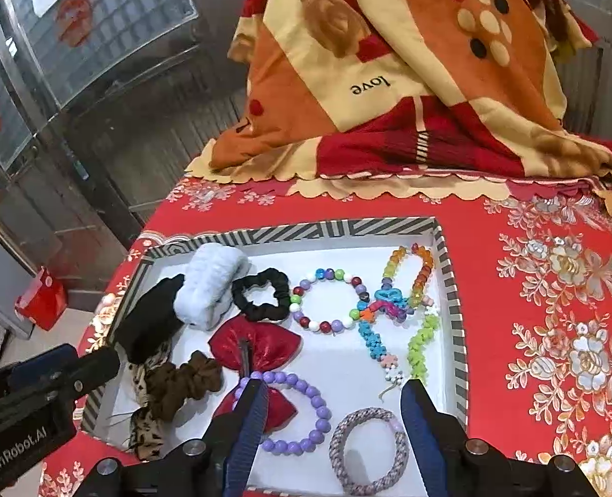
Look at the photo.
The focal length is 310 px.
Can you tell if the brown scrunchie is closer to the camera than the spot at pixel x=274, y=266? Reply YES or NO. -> YES
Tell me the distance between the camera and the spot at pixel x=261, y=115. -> ~462 mm
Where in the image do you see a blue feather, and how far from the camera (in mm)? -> I can't see the blue feather here.
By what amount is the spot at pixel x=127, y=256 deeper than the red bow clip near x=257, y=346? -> ~156 mm
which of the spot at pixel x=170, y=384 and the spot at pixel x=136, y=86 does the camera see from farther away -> the spot at pixel x=136, y=86
